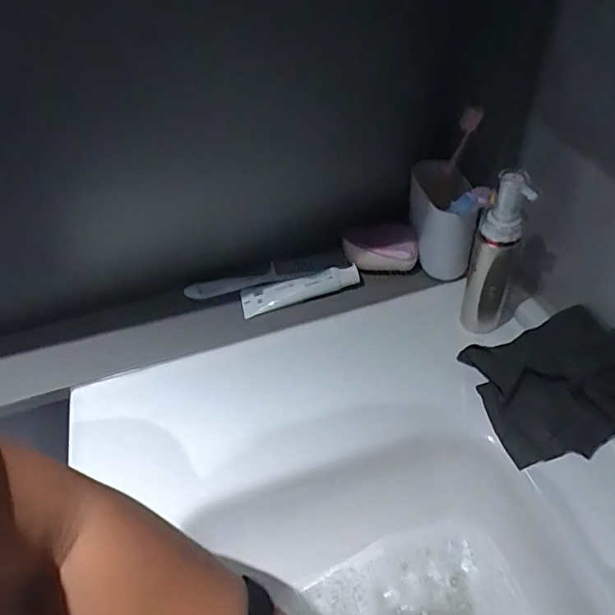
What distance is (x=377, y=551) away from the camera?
49.7 centimetres

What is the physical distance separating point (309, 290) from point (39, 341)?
31.5 centimetres

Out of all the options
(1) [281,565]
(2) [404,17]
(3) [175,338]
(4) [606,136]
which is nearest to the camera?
(2) [404,17]

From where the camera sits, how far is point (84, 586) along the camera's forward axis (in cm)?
25.5

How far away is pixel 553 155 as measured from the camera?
0.50 m

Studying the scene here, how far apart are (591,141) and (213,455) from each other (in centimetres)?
43.9

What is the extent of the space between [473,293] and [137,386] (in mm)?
362

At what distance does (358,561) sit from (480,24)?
0.48m

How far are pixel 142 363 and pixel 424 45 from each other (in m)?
0.42

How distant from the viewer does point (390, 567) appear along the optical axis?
49.0 cm

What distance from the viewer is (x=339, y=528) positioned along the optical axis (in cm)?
49.3

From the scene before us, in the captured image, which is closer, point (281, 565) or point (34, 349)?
point (281, 565)

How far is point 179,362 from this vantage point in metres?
0.57

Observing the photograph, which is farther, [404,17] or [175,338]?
[175,338]

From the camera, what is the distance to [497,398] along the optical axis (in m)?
0.49

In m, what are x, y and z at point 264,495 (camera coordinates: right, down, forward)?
(-0.039, 0.169, 0.473)

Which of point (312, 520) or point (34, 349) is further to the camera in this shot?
point (34, 349)

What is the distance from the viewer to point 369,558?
494 mm

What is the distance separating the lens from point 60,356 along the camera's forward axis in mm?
585

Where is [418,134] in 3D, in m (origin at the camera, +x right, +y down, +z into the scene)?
(0.108, -0.169, 0.515)

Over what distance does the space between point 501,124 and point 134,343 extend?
45.2 centimetres

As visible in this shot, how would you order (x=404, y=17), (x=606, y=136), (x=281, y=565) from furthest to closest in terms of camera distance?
(x=281, y=565), (x=606, y=136), (x=404, y=17)

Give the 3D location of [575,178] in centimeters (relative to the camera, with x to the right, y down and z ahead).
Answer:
(24.3, -11.7, 47.7)
